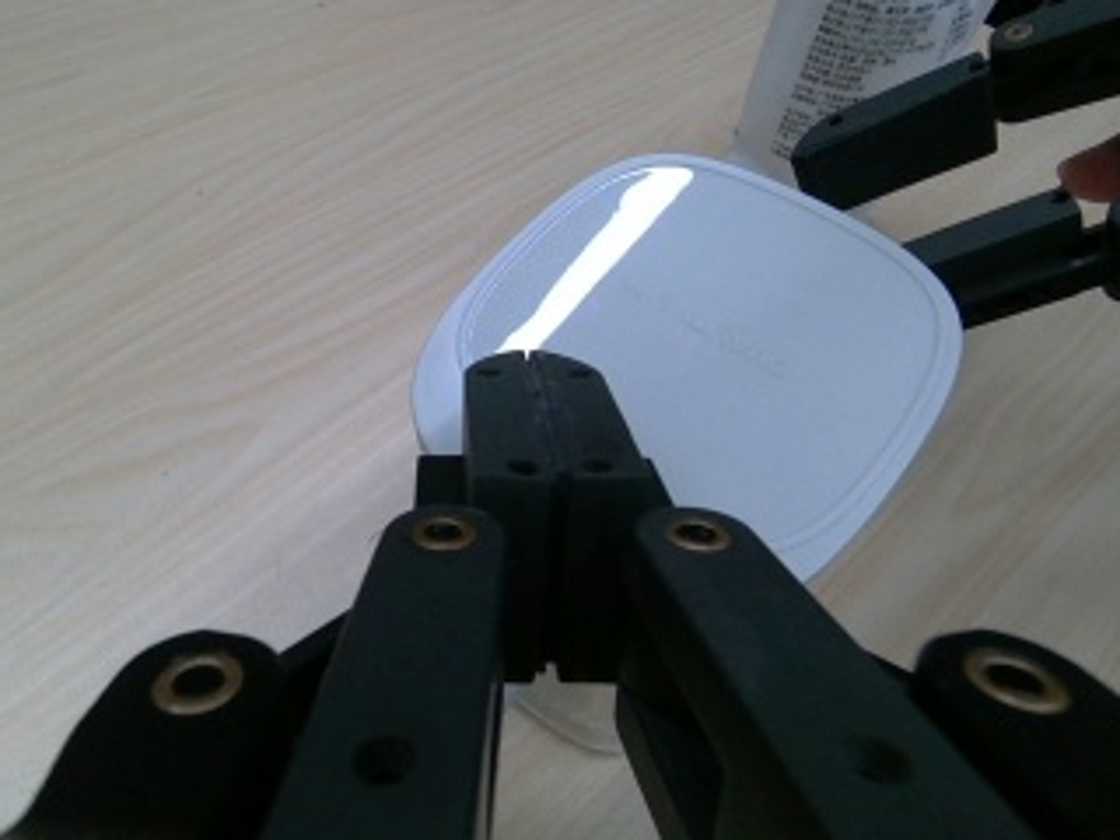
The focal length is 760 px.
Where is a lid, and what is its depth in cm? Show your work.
Location: (761, 323)
Endpoints: (482, 275), (929, 426)
Apparent size = sqrt((929 - 482)^2 + (426 - 275)^2) = 472 px
Physical size: about 7.2 cm
Depth = focal length * physical size / apparent size = 760 * 7.2 / 472 = 11.6 cm
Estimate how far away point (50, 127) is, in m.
0.349
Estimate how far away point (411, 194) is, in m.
0.334
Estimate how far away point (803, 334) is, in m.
0.114
